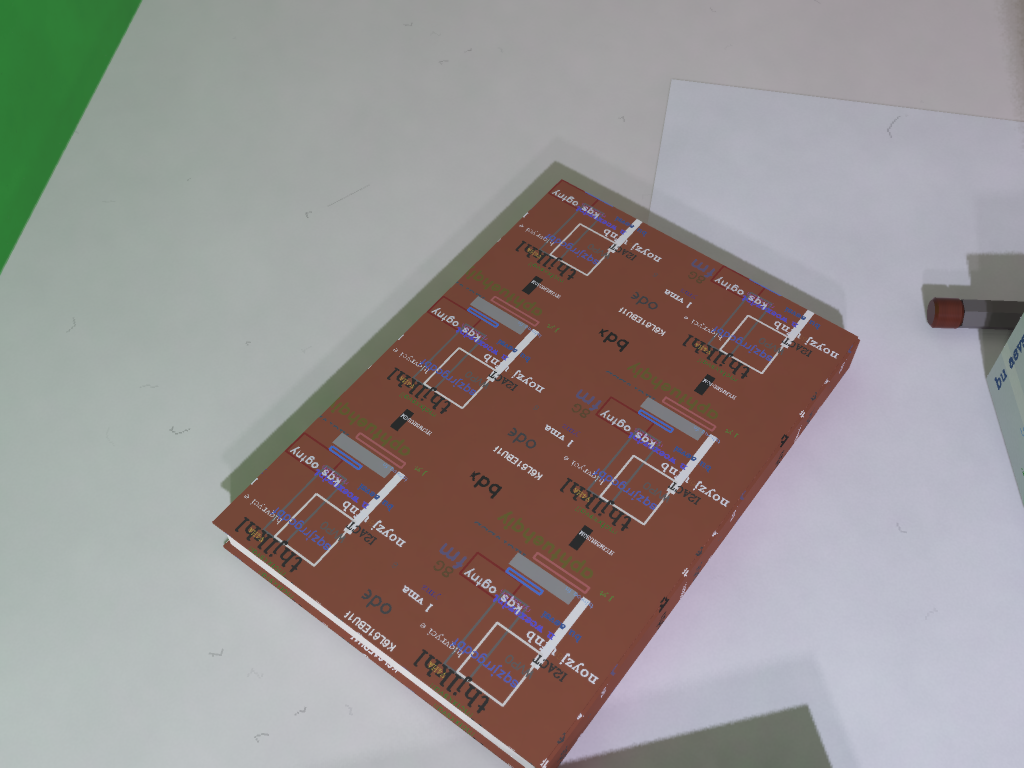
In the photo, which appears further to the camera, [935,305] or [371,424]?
[935,305]

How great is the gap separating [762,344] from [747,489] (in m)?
0.055

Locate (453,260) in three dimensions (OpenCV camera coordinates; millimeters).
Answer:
(-21, -45, 428)

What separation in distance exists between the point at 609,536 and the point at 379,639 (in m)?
0.073

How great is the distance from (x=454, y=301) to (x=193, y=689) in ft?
0.488

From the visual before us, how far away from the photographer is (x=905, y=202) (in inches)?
17.44

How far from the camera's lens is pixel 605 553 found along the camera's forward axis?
34.0 centimetres

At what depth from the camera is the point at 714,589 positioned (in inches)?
13.84

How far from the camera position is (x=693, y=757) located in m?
0.323

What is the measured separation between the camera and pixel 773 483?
0.373 m

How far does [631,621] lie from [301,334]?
0.159 m

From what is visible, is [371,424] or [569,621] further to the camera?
[371,424]

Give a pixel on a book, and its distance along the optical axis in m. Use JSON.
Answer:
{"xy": [540, 469], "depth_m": 0.357}

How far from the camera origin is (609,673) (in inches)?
12.57

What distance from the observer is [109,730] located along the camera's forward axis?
0.328 metres

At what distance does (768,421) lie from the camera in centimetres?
36.6

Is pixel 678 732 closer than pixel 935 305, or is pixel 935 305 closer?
pixel 678 732

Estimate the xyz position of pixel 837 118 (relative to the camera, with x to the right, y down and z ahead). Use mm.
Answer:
(131, -107, 470)
